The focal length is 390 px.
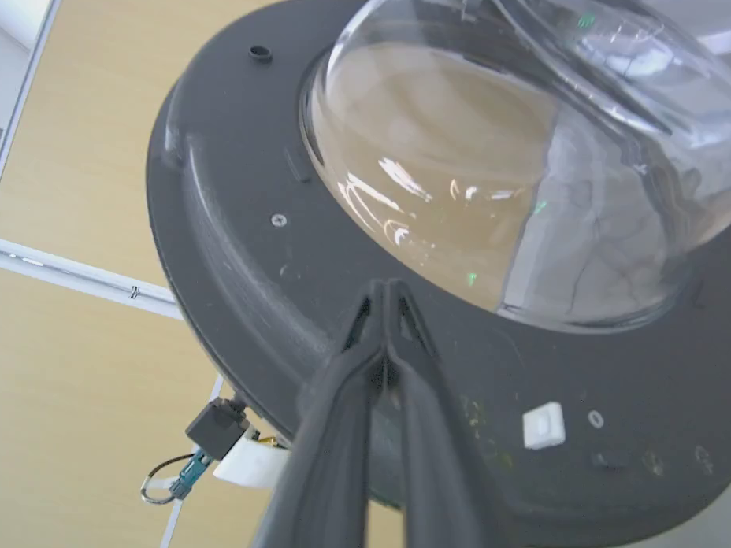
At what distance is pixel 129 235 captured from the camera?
1176 millimetres

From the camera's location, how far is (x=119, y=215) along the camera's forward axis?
3.886 ft

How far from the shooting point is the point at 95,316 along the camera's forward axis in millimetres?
1198

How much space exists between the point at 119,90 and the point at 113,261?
508 mm

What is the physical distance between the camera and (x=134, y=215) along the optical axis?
1.180 m

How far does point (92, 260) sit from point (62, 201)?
0.192 metres

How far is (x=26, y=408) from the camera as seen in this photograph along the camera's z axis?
95.9 cm

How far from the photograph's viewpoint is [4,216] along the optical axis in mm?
1173

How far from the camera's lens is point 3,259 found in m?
1.183

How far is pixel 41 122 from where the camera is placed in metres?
1.113

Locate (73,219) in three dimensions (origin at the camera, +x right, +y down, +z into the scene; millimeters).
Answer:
(-888, -167, 1190)

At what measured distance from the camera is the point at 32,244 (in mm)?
1195

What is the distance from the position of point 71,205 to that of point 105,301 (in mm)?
307

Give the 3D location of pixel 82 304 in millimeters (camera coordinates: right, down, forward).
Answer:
(-881, 94, 1220)

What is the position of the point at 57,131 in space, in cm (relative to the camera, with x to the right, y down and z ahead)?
(-90.6, -41.8, 113.8)
